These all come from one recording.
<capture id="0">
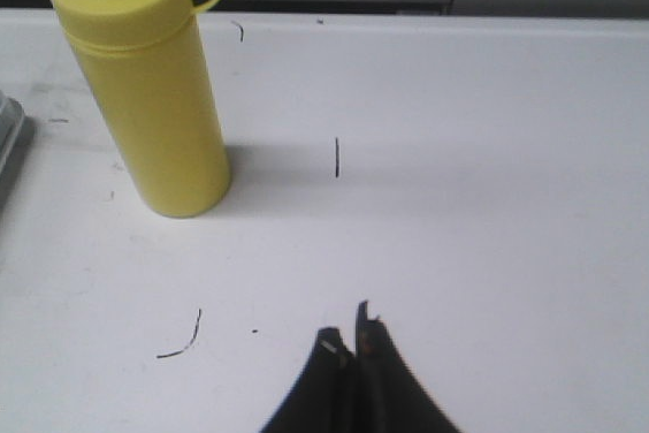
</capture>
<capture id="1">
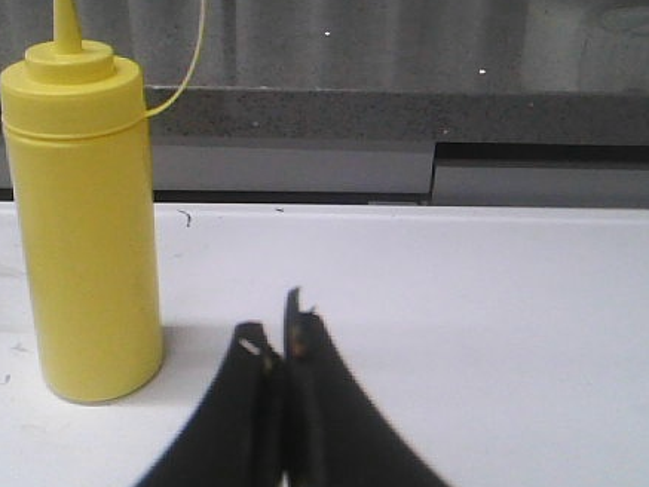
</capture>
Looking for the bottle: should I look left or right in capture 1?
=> Left
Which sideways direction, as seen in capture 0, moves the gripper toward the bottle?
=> Left
